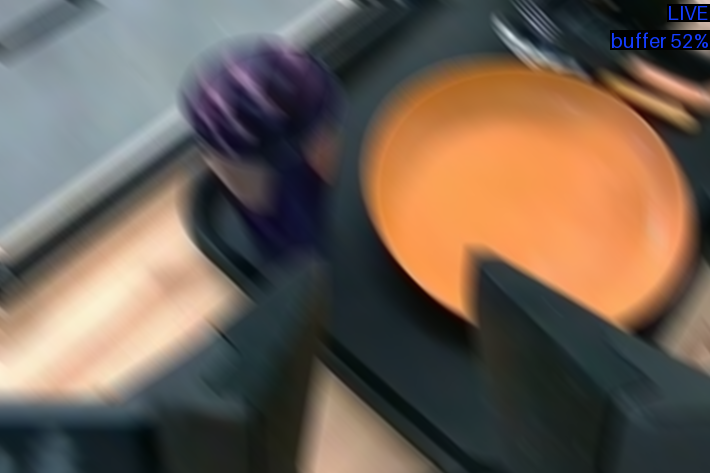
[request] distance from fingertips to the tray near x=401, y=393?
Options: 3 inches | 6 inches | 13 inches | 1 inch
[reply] 13 inches
